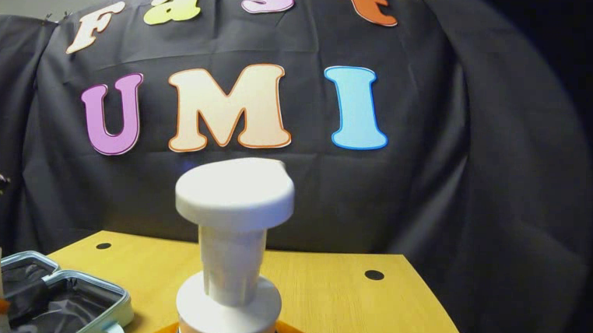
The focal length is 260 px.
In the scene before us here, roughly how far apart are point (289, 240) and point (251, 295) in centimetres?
70.0

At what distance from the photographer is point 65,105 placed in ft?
2.155

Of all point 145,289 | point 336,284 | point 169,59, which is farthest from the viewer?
point 169,59

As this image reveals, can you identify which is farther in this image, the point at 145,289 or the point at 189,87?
the point at 189,87

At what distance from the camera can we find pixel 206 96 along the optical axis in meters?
0.714

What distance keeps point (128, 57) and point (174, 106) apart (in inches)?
13.26

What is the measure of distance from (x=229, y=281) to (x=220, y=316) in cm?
2.0

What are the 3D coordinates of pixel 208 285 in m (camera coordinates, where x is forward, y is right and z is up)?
(0.075, -0.030, -0.048)

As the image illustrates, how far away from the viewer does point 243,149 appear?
0.728 m

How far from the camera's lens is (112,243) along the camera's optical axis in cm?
61.9

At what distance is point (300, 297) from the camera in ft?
1.575

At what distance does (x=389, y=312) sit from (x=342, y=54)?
839 millimetres

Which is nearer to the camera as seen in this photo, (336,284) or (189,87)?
(336,284)

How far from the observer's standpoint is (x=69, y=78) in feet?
2.168

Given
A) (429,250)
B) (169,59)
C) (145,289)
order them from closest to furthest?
(145,289)
(169,59)
(429,250)

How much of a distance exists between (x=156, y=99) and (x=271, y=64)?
0.391 meters

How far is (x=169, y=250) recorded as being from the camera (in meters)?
0.637

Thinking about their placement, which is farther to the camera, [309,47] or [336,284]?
[309,47]

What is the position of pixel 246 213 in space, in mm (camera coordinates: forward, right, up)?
(63, -13, -14)

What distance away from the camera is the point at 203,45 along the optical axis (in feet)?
2.357

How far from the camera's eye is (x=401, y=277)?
23.75 inches

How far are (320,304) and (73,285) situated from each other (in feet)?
1.832

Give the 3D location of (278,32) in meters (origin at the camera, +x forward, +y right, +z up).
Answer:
(0.746, -0.020, 0.533)
